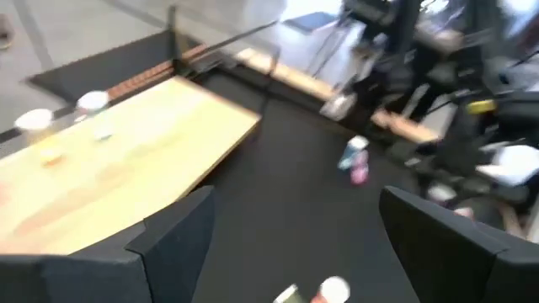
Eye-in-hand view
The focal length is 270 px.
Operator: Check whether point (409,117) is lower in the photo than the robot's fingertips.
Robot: No
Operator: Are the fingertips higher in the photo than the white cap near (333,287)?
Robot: Yes
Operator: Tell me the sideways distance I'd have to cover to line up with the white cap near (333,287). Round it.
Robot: Right 2 inches
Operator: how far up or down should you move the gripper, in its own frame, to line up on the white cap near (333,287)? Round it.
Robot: Down 7 inches
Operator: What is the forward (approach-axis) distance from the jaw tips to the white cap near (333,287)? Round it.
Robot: 5 inches
